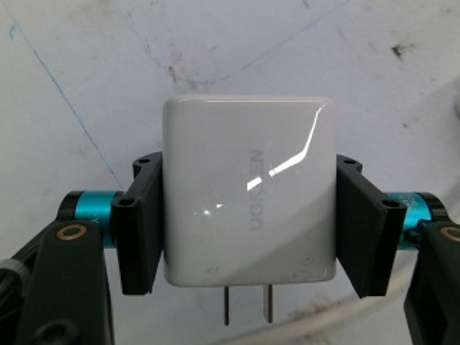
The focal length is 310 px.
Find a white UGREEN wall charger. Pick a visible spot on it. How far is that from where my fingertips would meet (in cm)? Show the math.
Where the fingertips would meet: pixel (242, 193), depth: about 11.4 cm
White UGREEN wall charger: pixel (250, 154), depth: about 8.7 cm
Ahead = object depth - fingertip depth = 8.7 - 11.4 = -2.7 cm
Right of the fingertips: about 0.0 cm
Down from the fingertips: about -1.2 cm
Distance = sqrt(ahead^2 + right^2 + down^2) = sqrt((-2.7)^2 + 0.0^2 + (-1.2)^2) = 3.0 cm
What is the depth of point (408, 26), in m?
0.177
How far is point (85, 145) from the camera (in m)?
0.168
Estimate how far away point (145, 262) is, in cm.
7.7
